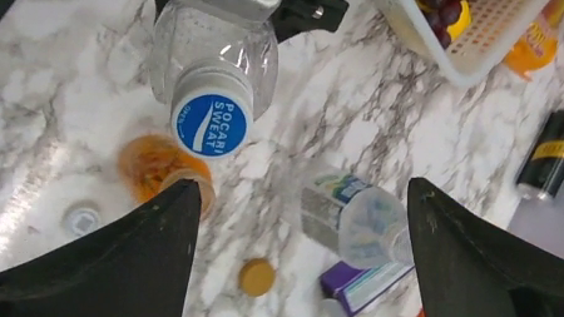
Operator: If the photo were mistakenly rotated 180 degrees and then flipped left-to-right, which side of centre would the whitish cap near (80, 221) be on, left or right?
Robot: Left.
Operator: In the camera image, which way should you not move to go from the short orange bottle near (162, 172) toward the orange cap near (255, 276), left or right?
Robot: Left.
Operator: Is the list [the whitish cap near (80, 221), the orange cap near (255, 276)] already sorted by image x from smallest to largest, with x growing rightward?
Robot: Yes.
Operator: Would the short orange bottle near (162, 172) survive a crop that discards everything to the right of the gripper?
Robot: Yes.
